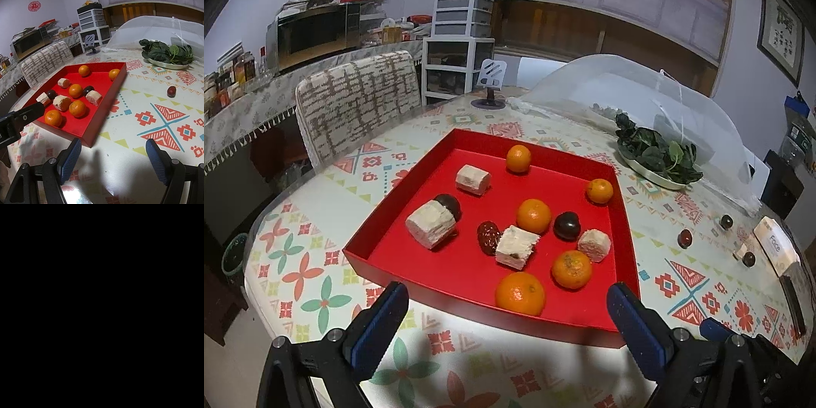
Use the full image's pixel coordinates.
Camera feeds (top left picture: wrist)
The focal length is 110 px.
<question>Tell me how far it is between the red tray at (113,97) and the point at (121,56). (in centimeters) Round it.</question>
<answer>29 cm</answer>
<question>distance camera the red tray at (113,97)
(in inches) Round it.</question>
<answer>9 in</answer>
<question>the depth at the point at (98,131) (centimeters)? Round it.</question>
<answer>17 cm</answer>
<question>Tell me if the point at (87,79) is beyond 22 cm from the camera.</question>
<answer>Yes</answer>
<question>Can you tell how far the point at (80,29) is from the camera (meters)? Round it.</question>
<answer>1.37 m</answer>
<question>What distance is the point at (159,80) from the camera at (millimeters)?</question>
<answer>246 mm</answer>
